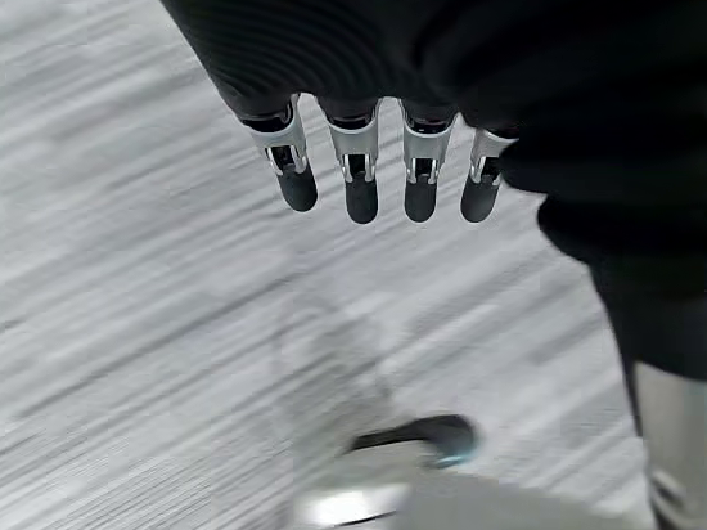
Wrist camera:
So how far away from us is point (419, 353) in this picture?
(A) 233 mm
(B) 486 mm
(B) 486 mm
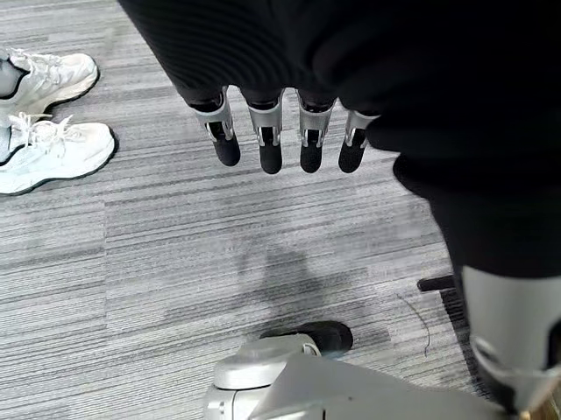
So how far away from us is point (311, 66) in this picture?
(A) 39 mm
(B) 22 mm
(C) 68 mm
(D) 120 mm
(C) 68 mm
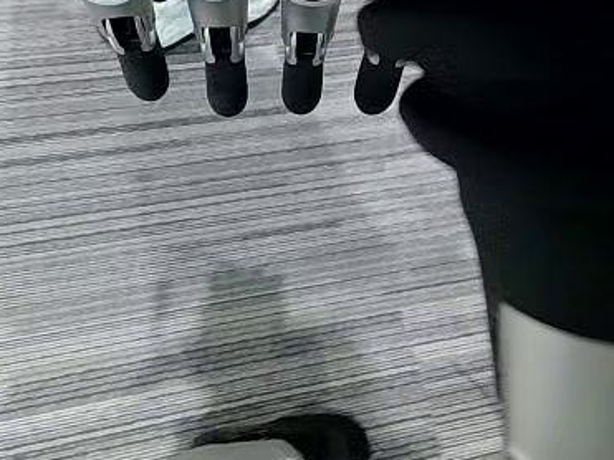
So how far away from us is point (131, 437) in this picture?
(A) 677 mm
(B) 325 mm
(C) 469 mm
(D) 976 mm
(C) 469 mm
